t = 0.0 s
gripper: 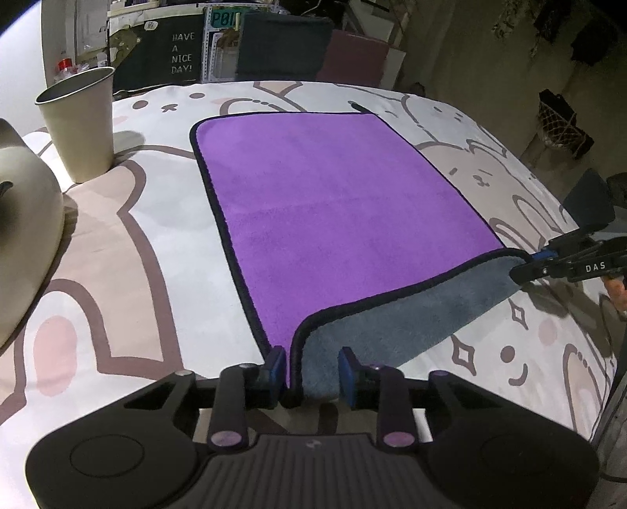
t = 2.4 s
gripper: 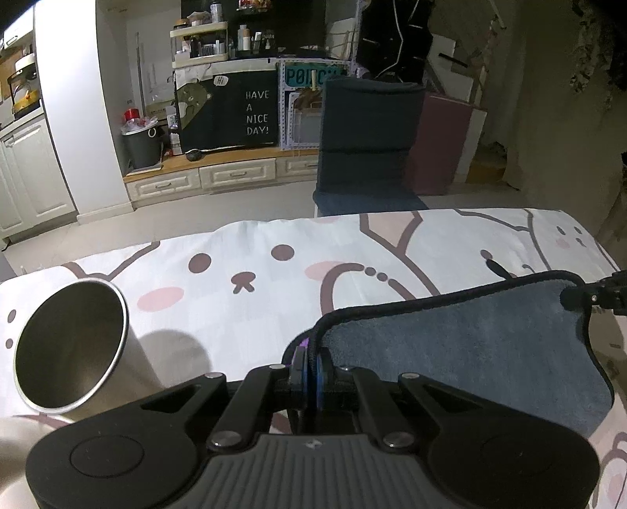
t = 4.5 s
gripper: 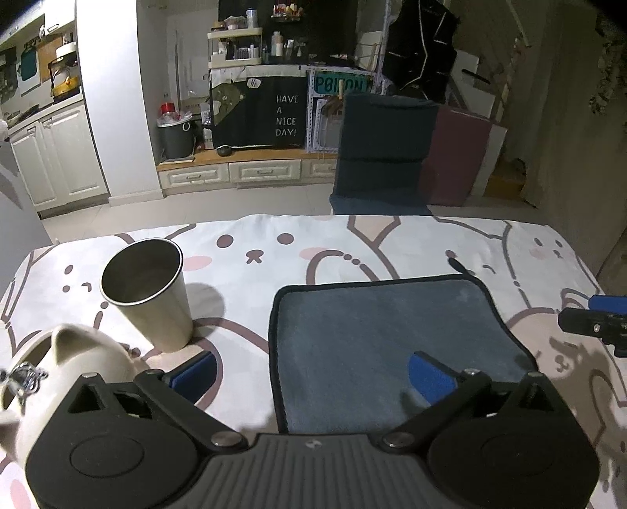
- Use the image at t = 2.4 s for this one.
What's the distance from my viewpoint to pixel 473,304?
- It's 0.266 meters away.
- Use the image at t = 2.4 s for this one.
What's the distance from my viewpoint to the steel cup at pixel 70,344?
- About 0.139 meters.
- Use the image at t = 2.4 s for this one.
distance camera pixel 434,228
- It's about 0.363 meters away.
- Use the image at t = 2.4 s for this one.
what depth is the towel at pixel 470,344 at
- Roughly 0.233 meters from the viewpoint.
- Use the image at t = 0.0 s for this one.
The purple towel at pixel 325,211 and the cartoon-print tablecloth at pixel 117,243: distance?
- 0.176 meters
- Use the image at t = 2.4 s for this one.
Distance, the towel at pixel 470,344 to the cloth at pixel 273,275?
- That's roughly 0.199 meters.
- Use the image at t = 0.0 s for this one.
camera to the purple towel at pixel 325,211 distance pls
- 0.249 meters.
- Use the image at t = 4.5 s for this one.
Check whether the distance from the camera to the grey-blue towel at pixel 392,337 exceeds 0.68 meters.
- no
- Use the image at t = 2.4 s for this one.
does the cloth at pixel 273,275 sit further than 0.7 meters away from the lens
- no
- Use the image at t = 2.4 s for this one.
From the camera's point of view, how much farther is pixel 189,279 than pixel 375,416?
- It's 0.207 meters farther away.
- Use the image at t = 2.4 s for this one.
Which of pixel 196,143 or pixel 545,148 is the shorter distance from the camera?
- Closer: pixel 196,143
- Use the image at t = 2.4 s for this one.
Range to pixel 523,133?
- 1.981 meters, roughly.
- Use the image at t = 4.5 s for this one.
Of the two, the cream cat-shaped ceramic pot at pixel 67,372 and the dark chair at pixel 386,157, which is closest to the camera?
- That would be the cream cat-shaped ceramic pot.
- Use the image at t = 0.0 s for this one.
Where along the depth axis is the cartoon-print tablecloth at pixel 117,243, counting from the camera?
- Estimated at 0.191 meters.
